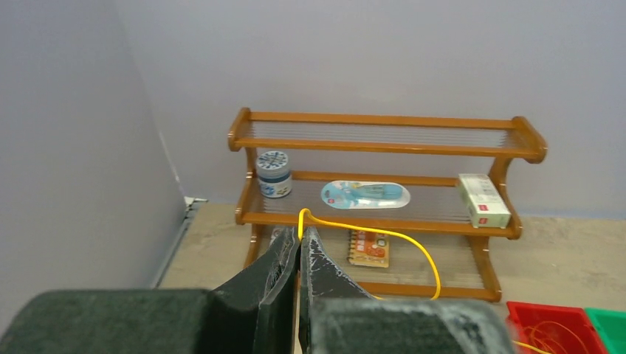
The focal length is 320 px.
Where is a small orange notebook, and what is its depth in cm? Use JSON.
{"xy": [368, 254], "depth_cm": 65.8}
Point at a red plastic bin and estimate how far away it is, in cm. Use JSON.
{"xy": [544, 317], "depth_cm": 51.5}
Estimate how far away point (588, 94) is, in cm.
58.2
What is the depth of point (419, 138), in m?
0.537
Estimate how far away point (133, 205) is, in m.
0.629
